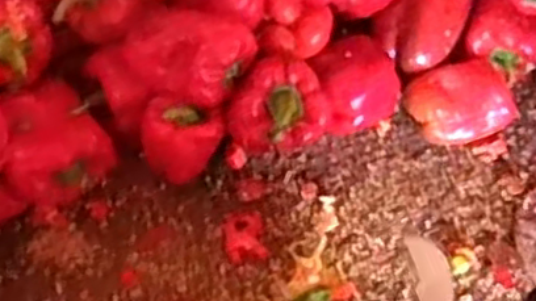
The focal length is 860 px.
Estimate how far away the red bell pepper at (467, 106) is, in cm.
80.3
